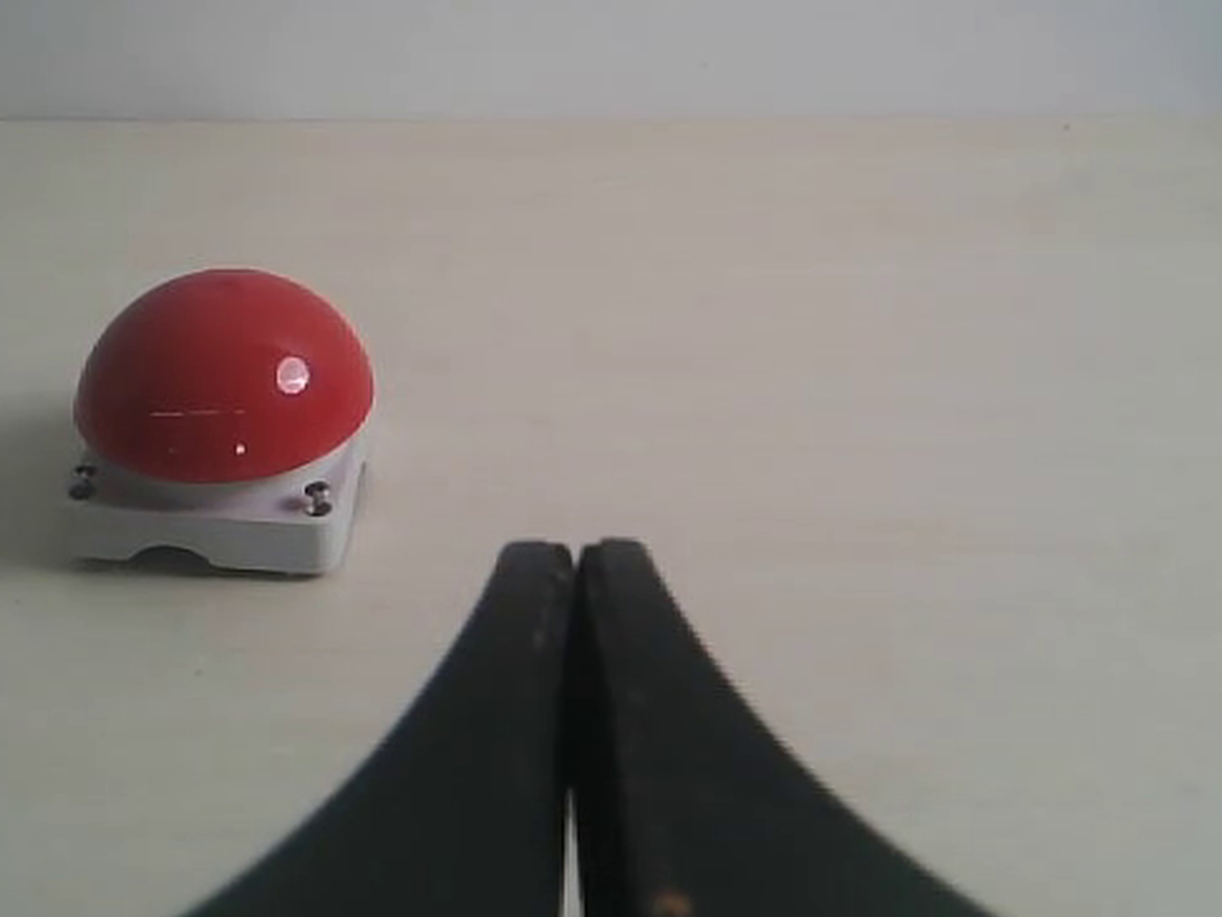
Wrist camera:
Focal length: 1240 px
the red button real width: 3.3 in
